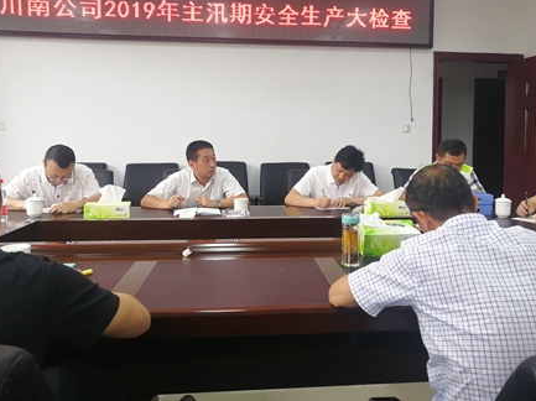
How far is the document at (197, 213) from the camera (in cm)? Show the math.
Edges: (173, 214), (221, 211)
Real size ~ 26.2 cm
Size in the image = sqrt((221 - 173)**2 + (214 - 211)**2) = 48 px
Focal length ~ 490 px
Distance = focal length * real size / size in the image = 490 * 26.2 / 48 = 267.5 cm
